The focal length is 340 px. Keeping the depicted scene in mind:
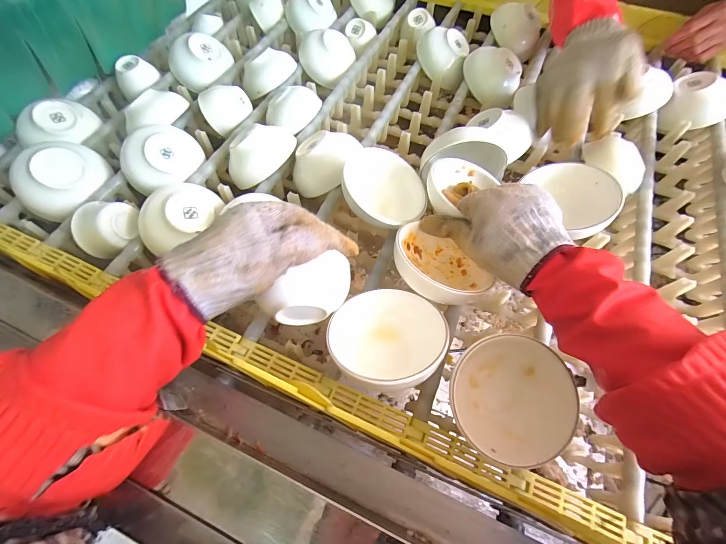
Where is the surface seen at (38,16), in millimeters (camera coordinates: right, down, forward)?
(-446, -351, 462)

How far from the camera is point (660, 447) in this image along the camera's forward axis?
234mm

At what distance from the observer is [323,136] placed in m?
0.481

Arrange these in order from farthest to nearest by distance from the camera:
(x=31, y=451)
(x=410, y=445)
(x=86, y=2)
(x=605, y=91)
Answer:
(x=86, y=2) → (x=605, y=91) → (x=410, y=445) → (x=31, y=451)

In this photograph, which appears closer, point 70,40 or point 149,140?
point 149,140

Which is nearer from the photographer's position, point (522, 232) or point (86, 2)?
point (522, 232)

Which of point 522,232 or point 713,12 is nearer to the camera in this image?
point 522,232

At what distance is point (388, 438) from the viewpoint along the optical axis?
0.961 ft

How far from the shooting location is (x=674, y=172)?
56.7 centimetres

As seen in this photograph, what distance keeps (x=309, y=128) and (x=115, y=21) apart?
380 millimetres

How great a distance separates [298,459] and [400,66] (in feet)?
2.358

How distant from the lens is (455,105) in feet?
1.889

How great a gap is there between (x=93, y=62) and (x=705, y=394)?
884mm

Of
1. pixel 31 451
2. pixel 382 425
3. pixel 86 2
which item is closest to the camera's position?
pixel 31 451

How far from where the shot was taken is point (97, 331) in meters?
0.223

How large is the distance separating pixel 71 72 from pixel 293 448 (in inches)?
27.34

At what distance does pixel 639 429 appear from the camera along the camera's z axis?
24.6cm

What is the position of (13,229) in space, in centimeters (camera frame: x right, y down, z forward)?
(-48.4, -5.9, 46.7)

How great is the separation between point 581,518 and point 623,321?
0.187m

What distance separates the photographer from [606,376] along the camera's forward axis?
262 millimetres

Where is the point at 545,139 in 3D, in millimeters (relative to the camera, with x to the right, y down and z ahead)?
(265, -193, 490)

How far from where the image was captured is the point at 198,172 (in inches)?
19.81

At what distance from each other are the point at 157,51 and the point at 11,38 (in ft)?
0.869
